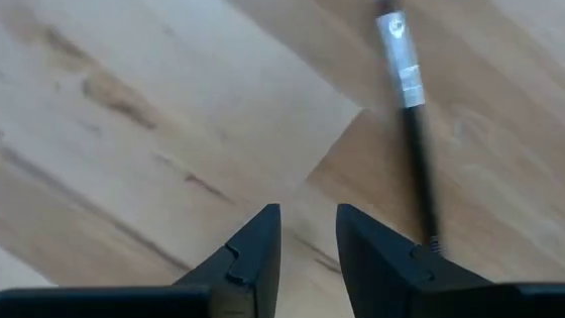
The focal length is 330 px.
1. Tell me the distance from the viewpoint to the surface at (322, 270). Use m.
0.127 m
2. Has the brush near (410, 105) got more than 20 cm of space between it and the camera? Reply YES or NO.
NO
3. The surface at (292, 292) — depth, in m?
0.130 m
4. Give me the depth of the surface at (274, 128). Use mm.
119 mm
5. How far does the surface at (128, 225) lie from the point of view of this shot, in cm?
13.0 cm
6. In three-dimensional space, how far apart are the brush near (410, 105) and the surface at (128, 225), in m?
0.116 m
